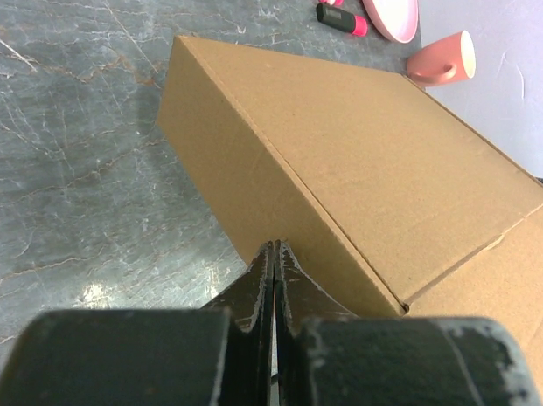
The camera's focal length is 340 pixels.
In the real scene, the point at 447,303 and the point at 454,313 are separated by 4 millimetres, point to point.
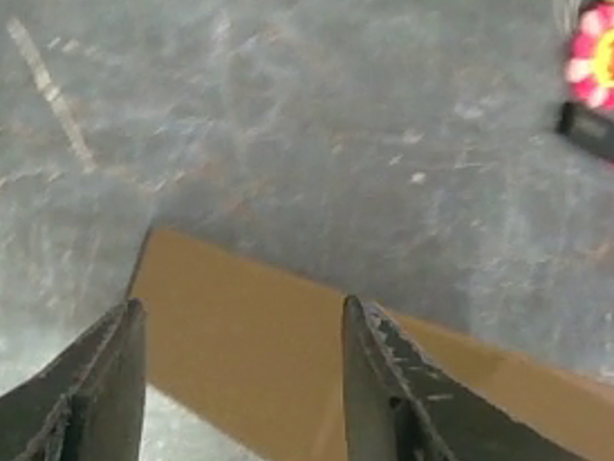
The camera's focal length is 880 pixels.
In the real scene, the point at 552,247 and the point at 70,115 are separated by 380 millimetres, point to point.
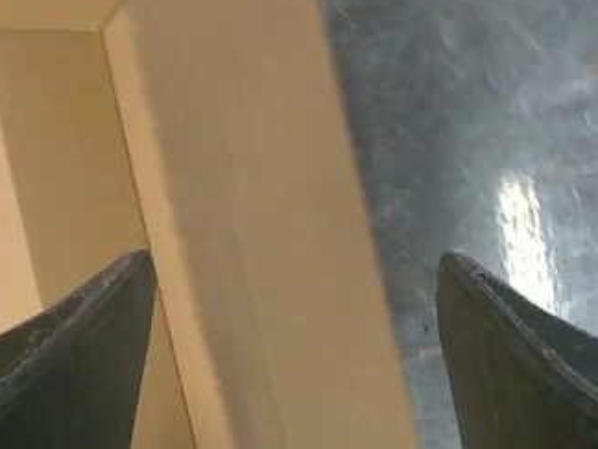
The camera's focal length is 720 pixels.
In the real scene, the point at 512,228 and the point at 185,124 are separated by 195 millimetres, point to point.
